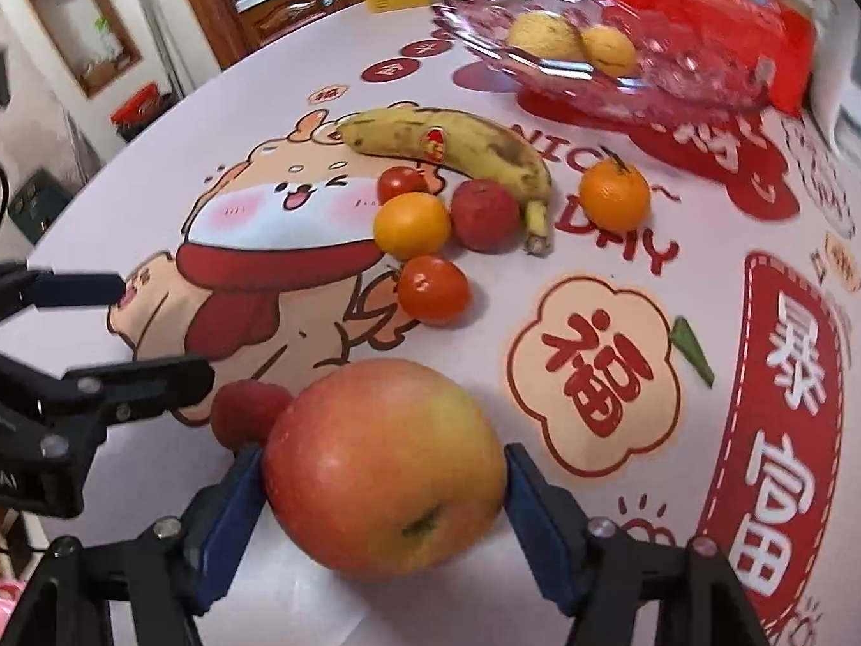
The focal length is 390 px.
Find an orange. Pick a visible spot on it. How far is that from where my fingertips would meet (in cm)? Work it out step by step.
Where the fingertips would meet: pixel (386, 452), depth ≈ 12.9 cm
Orange: pixel (411, 224), depth ≈ 16.3 cm
Forward = object depth - fingertip depth = 16.3 - 12.9 = 3.4 cm
Right of the fingertips ≈ 1.1 cm
Down from the fingertips ≈ -8.9 cm
Total distance = √(forward² + right² + down²) = √(3.4² + 1.1² + (-8.9)²) = 9.6 cm
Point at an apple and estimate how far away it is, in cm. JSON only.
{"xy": [383, 466], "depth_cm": 8.6}
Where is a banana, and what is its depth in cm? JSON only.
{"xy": [486, 149], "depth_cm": 17.5}
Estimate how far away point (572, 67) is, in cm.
13.9
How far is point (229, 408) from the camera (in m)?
0.14
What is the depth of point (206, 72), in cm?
105.6
